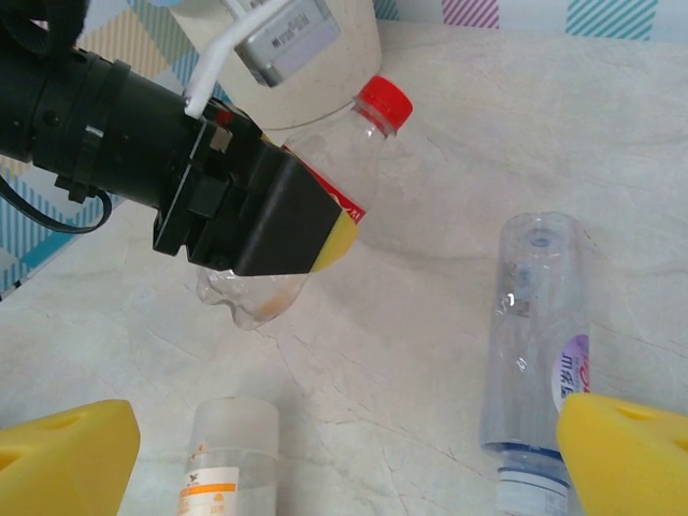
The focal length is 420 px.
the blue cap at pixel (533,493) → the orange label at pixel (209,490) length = 0.171m
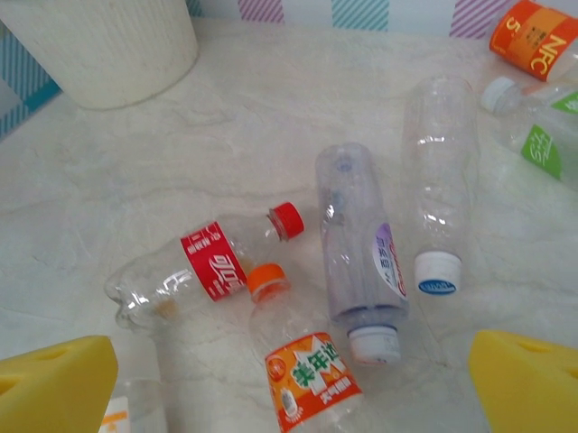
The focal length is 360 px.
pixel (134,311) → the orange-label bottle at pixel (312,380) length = 0.138m
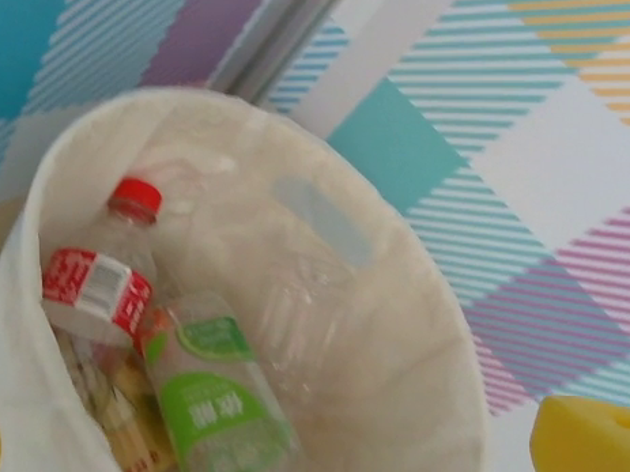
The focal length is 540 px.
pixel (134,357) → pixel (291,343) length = 0.135m
